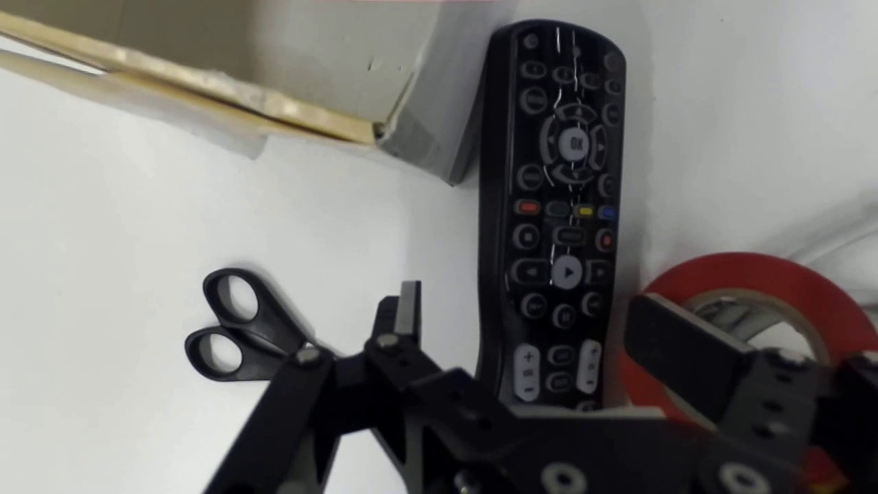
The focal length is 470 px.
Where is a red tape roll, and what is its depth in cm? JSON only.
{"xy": [737, 272], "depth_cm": 14.9}
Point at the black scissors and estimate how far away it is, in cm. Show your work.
Position in the image: (267, 343)
Opposite edges: (196, 369), (274, 293)
Span in the image = sqrt((274 - 196)**2 + (369 - 293)**2) = 109 px
Actual span ~ 5.1 cm
Distance from the camera = focal length * actual span / span in the image = 470 * 5.1 / 109 = 22.0 cm
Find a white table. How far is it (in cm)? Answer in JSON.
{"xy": [123, 219], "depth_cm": 22.7}
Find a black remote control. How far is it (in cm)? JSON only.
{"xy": [563, 227], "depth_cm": 14.8}
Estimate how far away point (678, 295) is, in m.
0.156
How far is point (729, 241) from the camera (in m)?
0.170
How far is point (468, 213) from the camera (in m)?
0.190
